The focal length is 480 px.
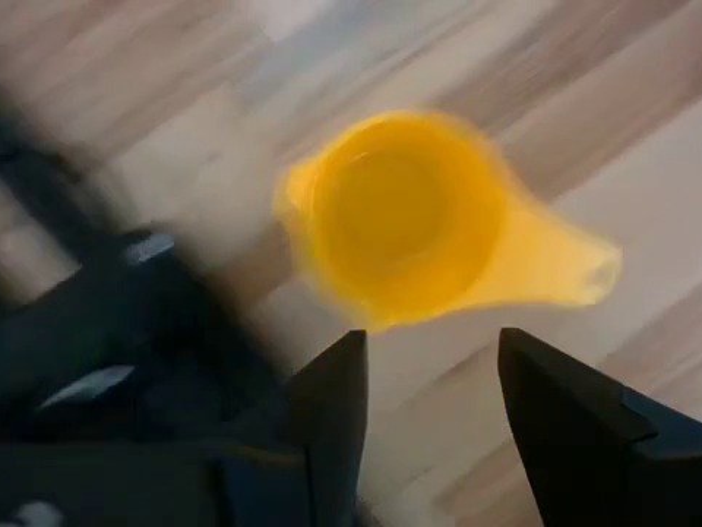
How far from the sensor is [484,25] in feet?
0.679

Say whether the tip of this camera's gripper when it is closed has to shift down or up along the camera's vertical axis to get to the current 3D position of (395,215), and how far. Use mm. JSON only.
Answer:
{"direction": "up", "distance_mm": 42}

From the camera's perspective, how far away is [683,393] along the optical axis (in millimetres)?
259

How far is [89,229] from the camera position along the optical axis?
0.202m

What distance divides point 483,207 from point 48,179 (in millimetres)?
176

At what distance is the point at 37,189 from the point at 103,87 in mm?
50

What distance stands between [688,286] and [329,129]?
0.208m

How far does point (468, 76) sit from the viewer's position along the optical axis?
0.696 ft

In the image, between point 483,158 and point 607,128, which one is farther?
point 607,128

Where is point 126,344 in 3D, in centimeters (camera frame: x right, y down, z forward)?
(-9.2, 3.4, 20.3)

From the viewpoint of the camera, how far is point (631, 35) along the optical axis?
0.691 feet

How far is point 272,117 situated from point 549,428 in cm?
17.7

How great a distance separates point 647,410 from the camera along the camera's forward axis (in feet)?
0.207

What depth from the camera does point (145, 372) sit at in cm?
19.3

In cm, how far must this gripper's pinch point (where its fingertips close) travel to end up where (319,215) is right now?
9.1

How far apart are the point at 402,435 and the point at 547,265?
0.413 feet

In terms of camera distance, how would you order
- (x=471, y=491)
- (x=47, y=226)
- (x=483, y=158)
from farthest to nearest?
(x=471, y=491) → (x=47, y=226) → (x=483, y=158)

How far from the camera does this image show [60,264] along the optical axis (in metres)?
0.220

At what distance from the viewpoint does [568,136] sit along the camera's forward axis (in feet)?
0.723

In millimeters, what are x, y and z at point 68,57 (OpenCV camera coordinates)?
(-116, -84, 204)

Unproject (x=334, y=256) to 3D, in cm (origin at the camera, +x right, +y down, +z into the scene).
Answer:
(-0.6, -0.3, 19.3)

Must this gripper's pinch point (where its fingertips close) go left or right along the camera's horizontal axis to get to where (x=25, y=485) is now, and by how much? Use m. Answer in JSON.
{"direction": "left", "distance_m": 0.044}

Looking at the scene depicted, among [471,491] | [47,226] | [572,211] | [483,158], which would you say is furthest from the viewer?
[471,491]

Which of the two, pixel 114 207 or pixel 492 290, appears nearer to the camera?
pixel 492 290

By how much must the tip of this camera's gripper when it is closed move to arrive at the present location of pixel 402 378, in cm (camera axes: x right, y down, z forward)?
(0.9, 4.0, 13.8)

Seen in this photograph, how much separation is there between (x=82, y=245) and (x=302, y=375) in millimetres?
160

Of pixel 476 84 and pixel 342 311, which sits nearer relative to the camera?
pixel 476 84
